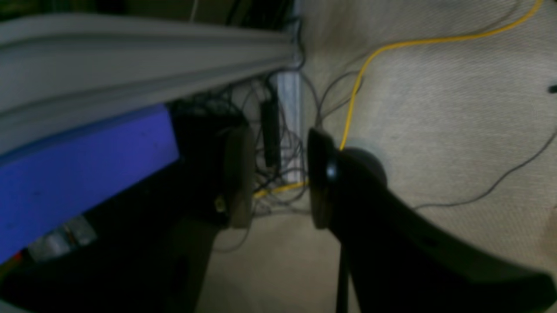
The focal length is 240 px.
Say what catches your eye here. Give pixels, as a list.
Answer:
- grey rail [130,61]
- yellow cable [392,46]

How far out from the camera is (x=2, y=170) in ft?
0.341
